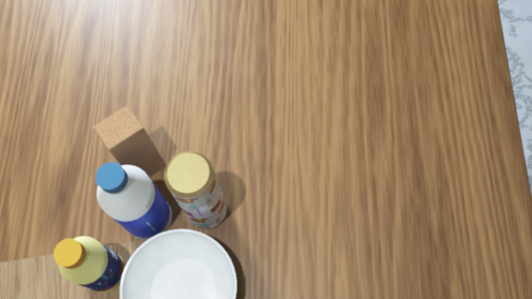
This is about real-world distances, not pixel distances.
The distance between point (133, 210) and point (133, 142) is 8.7cm.
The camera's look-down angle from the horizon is 66°.
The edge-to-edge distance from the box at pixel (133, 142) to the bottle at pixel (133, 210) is 1.8cm.
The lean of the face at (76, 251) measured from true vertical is 90°.
